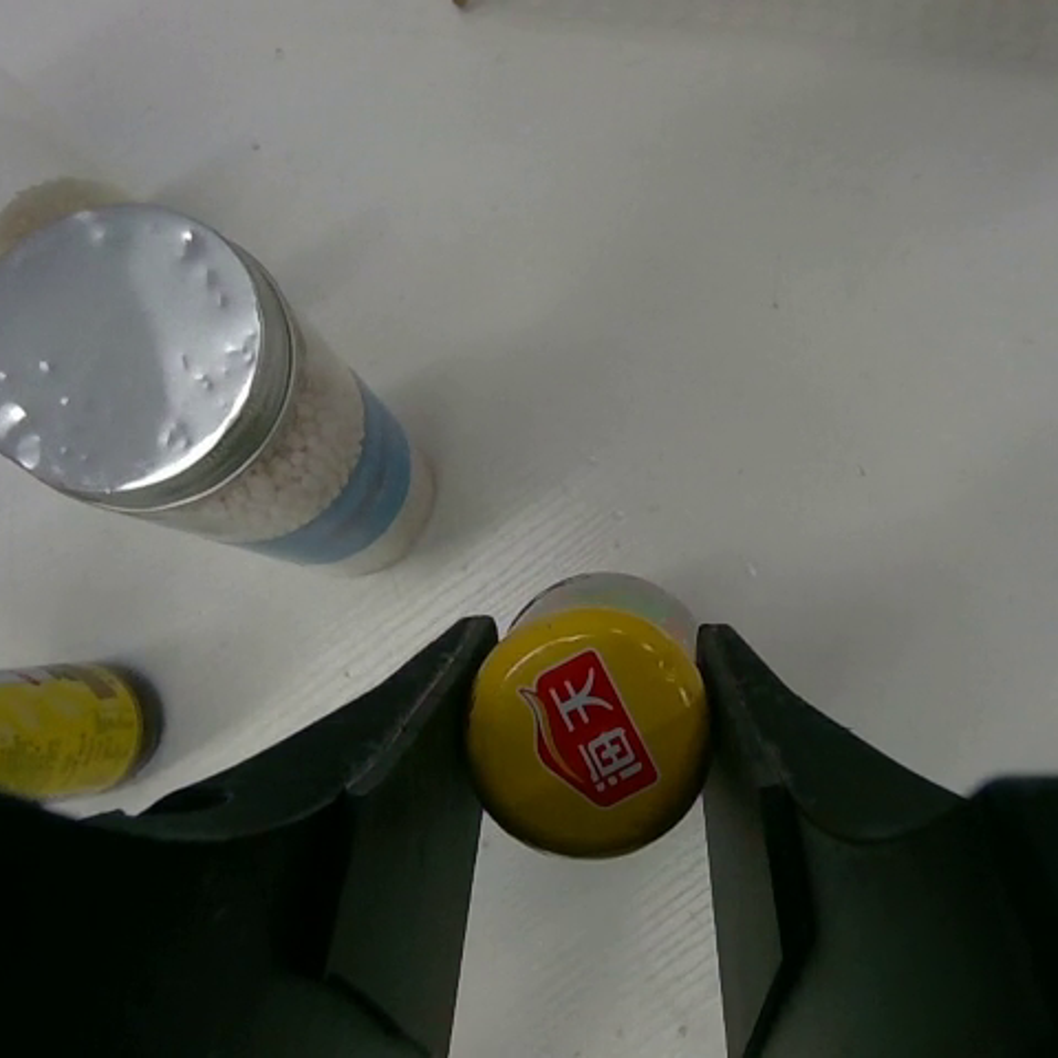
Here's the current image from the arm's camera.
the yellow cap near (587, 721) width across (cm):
3.1
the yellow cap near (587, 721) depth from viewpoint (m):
0.107
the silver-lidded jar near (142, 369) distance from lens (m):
0.155
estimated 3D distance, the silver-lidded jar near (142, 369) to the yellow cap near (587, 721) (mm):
110
